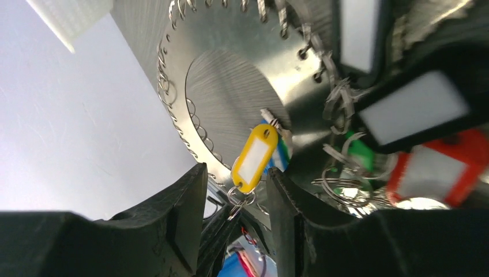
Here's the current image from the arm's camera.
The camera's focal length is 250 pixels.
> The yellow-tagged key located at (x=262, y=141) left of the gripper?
no
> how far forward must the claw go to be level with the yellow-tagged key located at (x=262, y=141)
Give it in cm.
roughly 1.9 cm
